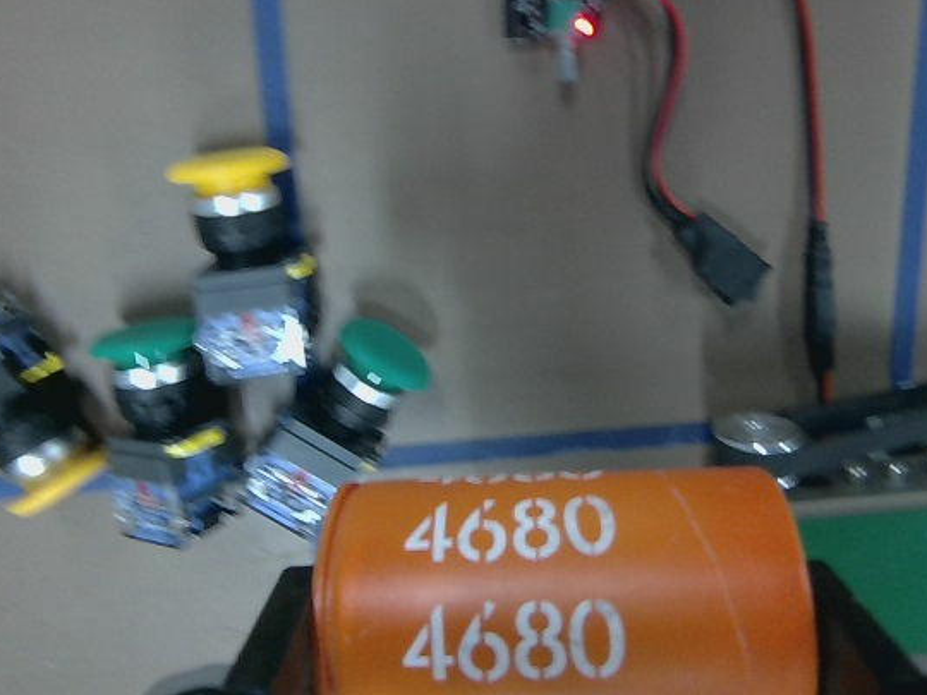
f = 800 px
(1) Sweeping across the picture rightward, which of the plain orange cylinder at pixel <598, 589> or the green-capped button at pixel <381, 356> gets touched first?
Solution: the green-capped button
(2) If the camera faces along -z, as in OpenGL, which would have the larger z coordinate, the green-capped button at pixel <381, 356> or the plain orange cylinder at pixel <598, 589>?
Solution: the plain orange cylinder
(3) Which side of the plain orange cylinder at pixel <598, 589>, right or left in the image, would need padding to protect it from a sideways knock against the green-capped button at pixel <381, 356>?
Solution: left
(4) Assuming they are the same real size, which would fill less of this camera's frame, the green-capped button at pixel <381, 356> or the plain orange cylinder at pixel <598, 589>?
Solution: the green-capped button
